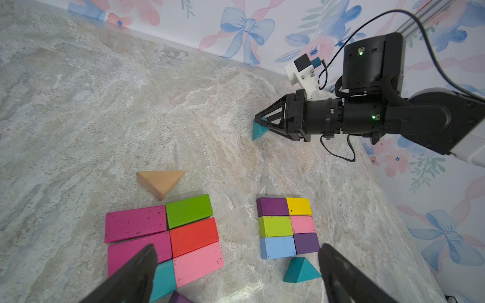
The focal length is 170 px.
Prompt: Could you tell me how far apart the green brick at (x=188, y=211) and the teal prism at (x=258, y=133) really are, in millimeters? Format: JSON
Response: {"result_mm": 204}

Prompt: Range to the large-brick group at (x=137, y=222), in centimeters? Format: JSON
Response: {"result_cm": 19.4}

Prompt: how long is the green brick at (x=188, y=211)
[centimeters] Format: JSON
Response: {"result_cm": 5.9}

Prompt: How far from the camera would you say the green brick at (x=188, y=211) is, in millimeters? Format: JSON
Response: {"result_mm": 225}

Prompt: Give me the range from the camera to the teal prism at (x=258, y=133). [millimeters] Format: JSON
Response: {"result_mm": 358}

